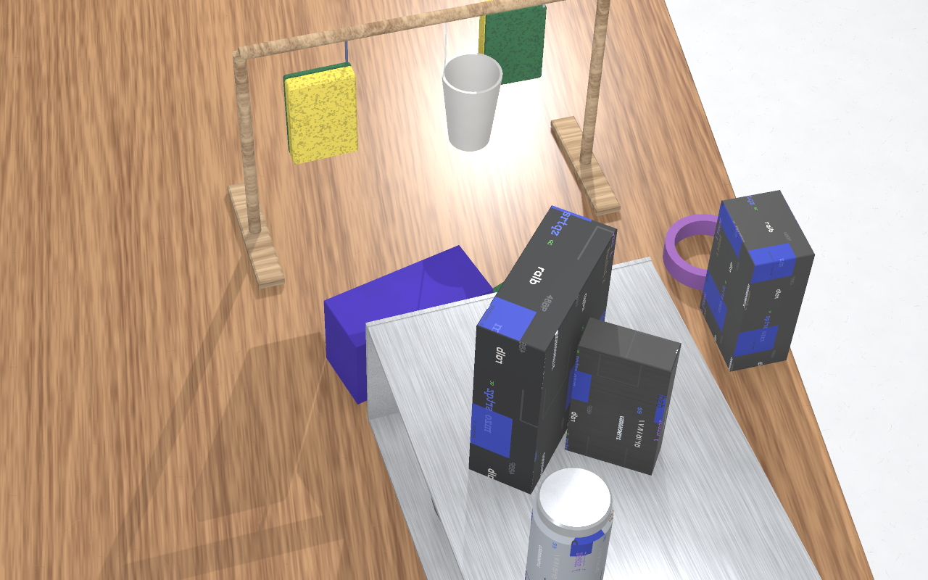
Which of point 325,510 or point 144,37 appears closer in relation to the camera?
point 325,510

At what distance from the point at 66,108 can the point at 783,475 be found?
974mm

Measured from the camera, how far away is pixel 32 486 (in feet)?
5.790

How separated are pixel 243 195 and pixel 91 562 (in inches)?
19.90

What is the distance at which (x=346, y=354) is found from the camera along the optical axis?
1.812m

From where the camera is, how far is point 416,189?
205.6cm

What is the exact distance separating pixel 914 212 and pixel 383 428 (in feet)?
5.510

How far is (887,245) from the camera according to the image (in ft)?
10.306

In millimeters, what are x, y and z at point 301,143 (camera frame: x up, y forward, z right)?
(159, 1876, -175)

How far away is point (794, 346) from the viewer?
9.777 feet

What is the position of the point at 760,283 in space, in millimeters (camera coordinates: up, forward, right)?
(7, 1782, 304)

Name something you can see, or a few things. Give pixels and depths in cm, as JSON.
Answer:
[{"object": "sponge", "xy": [515, 41], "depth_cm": 189.6}]

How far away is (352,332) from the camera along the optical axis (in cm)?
178.4

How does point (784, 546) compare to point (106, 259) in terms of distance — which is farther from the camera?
point (106, 259)

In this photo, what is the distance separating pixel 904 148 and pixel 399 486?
184.3cm

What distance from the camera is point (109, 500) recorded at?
175.7 cm

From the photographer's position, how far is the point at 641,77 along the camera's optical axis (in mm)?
2196

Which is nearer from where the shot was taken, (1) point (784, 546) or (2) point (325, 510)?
(1) point (784, 546)
